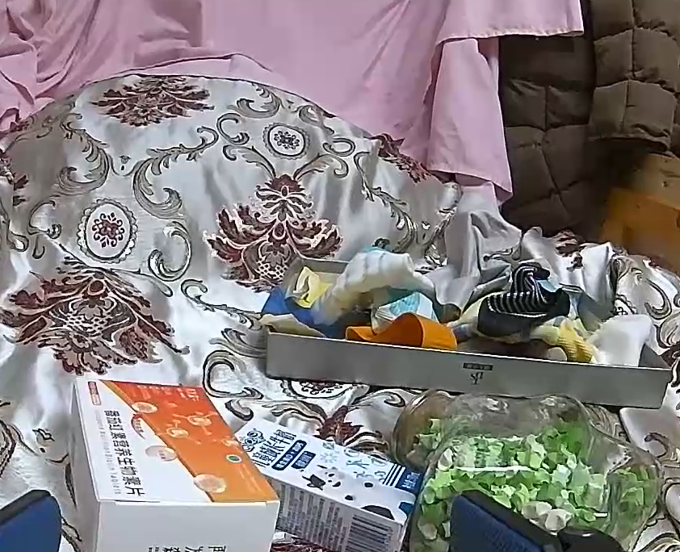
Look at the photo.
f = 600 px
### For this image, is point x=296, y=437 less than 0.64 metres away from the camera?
yes

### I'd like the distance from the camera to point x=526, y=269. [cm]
52.9 centimetres

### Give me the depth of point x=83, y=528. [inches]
8.8 inches

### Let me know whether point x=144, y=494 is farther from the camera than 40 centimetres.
no

